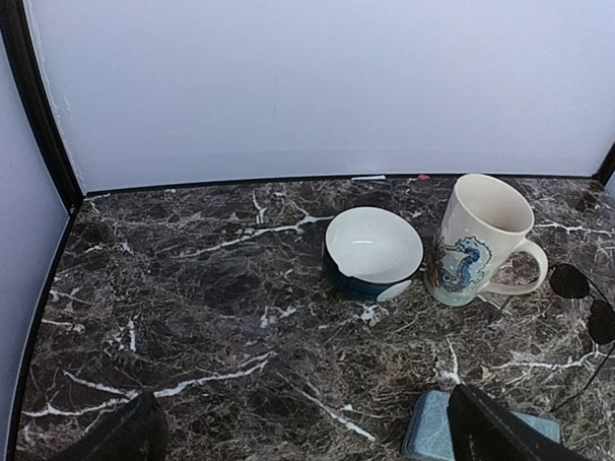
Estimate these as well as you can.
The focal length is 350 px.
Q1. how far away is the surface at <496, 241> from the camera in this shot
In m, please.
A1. 0.299 meters.

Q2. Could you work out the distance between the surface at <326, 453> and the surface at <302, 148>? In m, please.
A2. 0.418 meters.

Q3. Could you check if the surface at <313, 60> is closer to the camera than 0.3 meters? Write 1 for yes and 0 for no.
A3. 0

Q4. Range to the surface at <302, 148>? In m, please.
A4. 0.530 meters.

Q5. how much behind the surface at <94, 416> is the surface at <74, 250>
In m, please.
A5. 0.145 meters.

